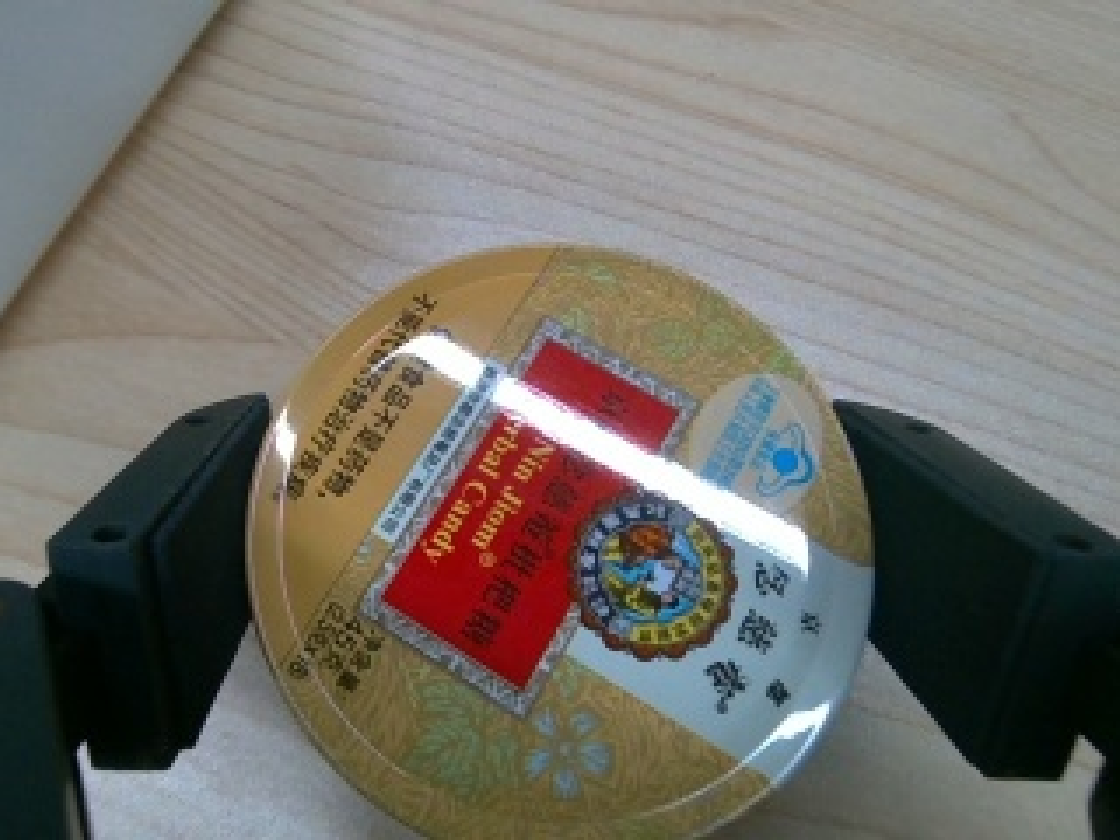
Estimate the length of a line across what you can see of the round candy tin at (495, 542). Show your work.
Real size ≈ 6.3 cm
Edges: (253, 542), (869, 542)
Size in the image = 869 - 253 = 616 px
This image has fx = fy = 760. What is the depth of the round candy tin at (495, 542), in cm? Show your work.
Distance = focal length × real size / size in the image = 760 × 6.3 / 616 = 7.8 cm
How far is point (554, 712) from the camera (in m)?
0.073
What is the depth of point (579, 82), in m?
0.139
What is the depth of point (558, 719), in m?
0.073
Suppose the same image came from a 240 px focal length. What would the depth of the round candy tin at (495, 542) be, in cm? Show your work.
Distance = focal length × real size / size in the image = 240 × 6.3 / 616 = 2.5 cm
